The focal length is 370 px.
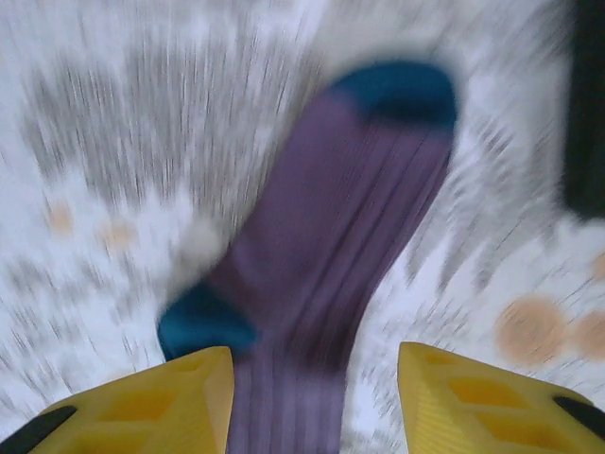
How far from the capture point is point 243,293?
0.597ft

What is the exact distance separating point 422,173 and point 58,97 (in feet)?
0.60

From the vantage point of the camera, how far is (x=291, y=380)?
0.18 m

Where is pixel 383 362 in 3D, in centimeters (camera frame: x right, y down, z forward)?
(4.2, 7.3, 19.9)

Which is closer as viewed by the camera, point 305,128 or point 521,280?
point 305,128

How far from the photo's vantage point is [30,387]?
0.19 meters

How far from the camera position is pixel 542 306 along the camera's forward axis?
203mm

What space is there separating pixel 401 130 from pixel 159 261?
137mm

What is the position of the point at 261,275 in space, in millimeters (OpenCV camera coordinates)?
(-22, 24, 183)

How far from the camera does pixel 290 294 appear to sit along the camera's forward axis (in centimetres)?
18.3

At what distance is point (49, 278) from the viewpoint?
0.604 feet

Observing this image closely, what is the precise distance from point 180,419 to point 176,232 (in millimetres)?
136

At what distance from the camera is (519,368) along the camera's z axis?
20.5 cm

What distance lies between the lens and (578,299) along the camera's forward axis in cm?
20.4

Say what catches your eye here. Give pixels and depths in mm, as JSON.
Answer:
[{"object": "purple sock", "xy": [349, 227], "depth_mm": 185}]

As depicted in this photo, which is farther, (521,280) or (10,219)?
(521,280)

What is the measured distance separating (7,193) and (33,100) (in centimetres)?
4.7
